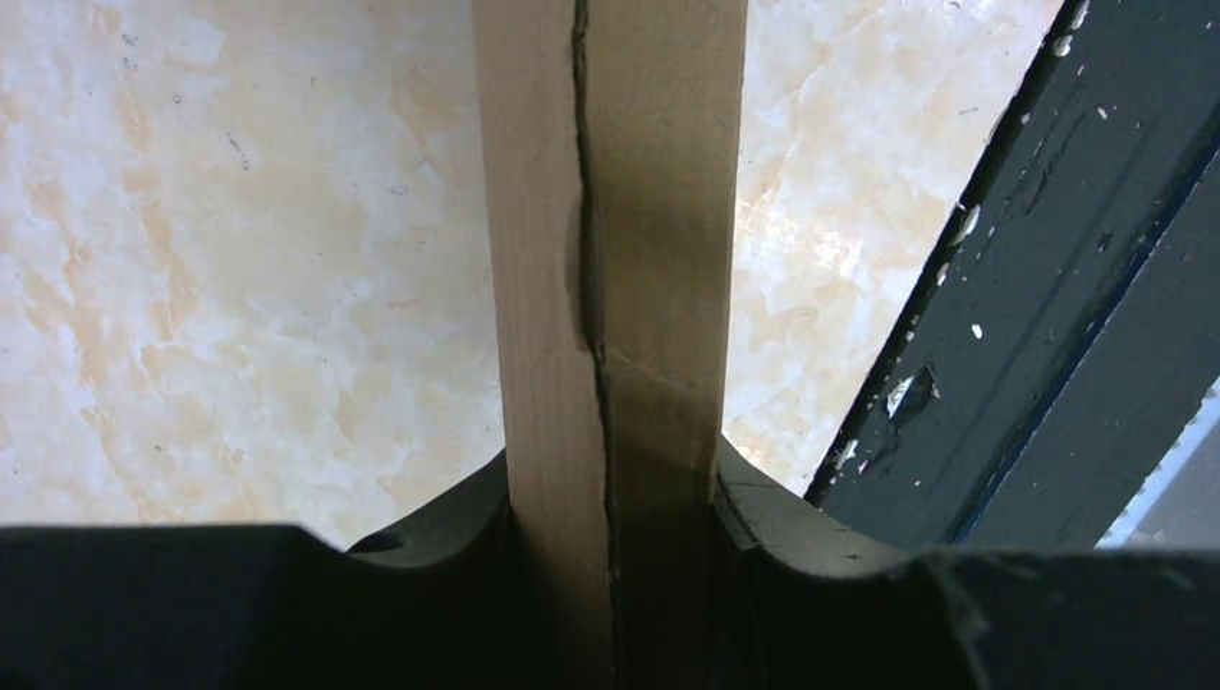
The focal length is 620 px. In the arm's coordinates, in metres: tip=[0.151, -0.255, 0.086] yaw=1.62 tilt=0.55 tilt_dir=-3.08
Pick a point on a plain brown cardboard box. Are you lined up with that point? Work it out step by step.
Plain brown cardboard box: pixel (607, 75)
Going straight down, the gripper lands at: (620, 425)
Error right in the image ≈ 0.000 m
Error up in the image ≈ 0.072 m
Image right, in the arm's axes = (cos(yaw), sin(yaw)) = (cos(1.62), sin(1.62)) = (-0.049, 0.999)
Image up, in the arm's axes = (-sin(yaw), cos(yaw)) = (-0.999, -0.049)
Move = error right × image right + error up × image up = 0.000 × (-0.049, 0.999) + 0.072 × (-0.999, -0.049) = (-0.072, -0.004) m
Target = tip + move = (0.151, -0.255) + (-0.072, -0.004) = (0.079, -0.259) m
Distance to move = √((-0.072)² + (-0.004)²) = 0.072 m
Lined up (within 0.02 m)? 0.072 ≥ 0.02, so no
